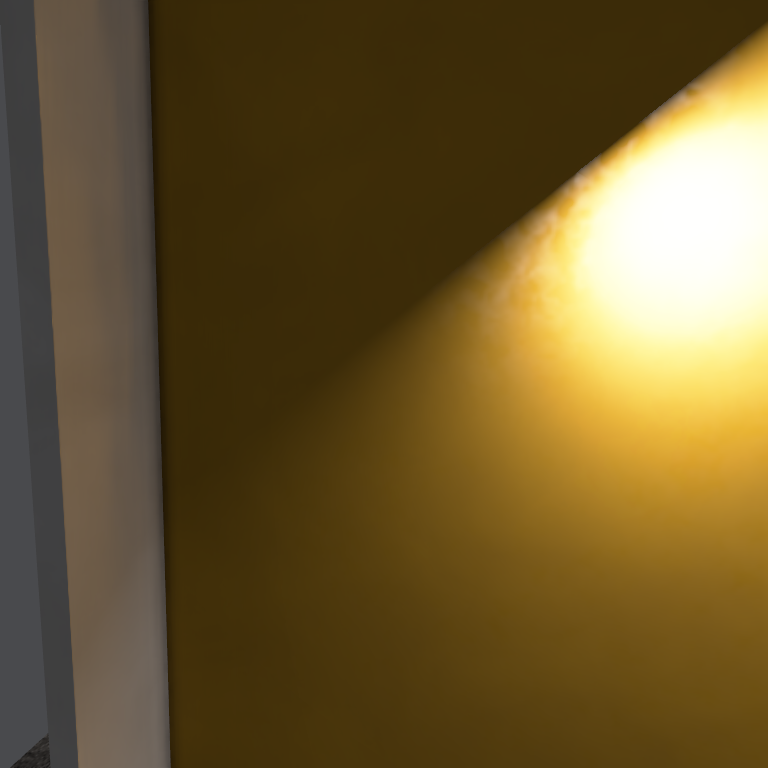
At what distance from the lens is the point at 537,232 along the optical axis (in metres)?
0.717

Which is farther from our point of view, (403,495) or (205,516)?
(205,516)

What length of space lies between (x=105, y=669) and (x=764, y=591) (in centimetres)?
122.8

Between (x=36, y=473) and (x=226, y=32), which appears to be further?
(x=226, y=32)

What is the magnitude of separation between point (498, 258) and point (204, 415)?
2.254 feet

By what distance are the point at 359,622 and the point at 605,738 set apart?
50.6 cm

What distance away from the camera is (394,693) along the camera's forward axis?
875mm

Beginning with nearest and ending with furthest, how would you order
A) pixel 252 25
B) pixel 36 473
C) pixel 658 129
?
pixel 658 129, pixel 36 473, pixel 252 25

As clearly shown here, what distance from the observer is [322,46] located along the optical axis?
768mm

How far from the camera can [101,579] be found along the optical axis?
81.4cm

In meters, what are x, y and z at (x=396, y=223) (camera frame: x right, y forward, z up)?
(0.023, 0.771, 0.298)

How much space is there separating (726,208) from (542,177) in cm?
28.3

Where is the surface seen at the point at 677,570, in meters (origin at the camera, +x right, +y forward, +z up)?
(0.511, 0.722, -0.325)

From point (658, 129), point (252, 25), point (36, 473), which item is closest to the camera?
point (658, 129)

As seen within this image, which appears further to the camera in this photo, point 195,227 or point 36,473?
point 195,227

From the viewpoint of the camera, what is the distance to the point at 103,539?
0.813m

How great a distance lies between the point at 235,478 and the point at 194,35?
90.4 cm

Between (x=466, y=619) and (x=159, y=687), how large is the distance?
763 mm

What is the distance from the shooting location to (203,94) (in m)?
0.832

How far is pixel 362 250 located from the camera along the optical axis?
0.791 meters

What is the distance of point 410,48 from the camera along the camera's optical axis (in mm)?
733

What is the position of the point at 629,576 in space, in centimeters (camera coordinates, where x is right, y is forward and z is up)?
(43.9, 74.2, -34.4)

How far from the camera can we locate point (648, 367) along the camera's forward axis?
69.9cm
